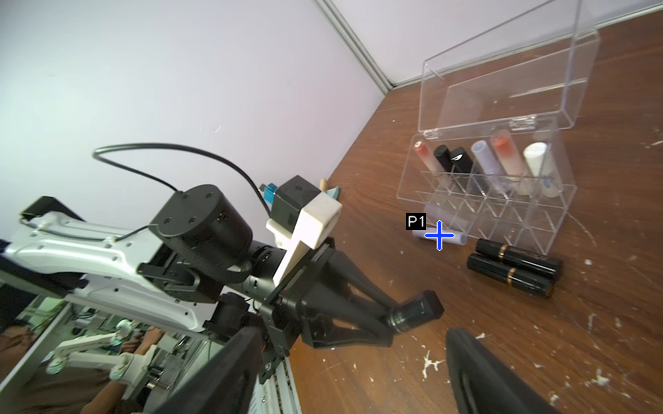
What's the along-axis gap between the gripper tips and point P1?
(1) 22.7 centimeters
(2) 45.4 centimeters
(1)

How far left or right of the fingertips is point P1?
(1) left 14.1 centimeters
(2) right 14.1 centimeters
(2)

